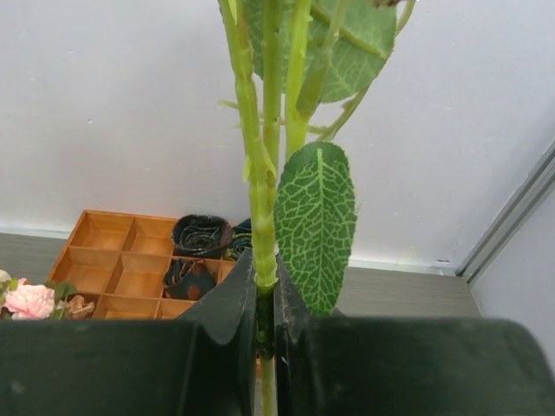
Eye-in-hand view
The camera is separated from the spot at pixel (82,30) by 0.47 m.
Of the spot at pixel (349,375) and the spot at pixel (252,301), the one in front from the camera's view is the spot at pixel (349,375).
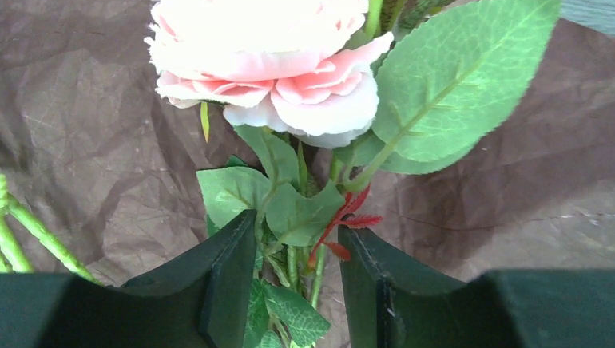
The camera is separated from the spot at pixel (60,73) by 0.12 m.
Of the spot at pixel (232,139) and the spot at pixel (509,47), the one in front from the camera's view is the spot at pixel (509,47).
